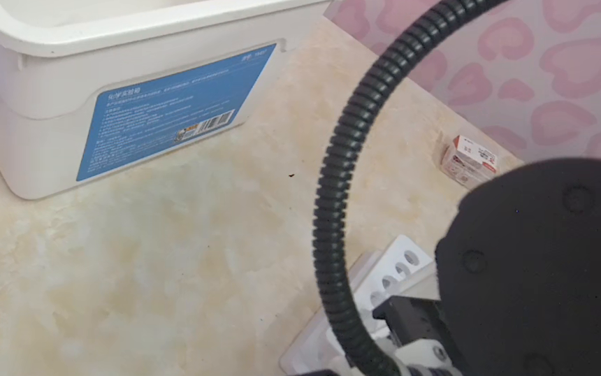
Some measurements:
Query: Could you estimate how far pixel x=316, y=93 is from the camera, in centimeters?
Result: 62.4 cm
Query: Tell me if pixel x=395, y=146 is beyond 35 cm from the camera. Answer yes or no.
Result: yes
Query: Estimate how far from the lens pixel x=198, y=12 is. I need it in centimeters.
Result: 28.6 cm
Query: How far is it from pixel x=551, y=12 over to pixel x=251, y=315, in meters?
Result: 0.559 m
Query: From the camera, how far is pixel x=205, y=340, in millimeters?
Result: 352 mm
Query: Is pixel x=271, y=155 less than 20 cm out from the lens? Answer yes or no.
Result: no
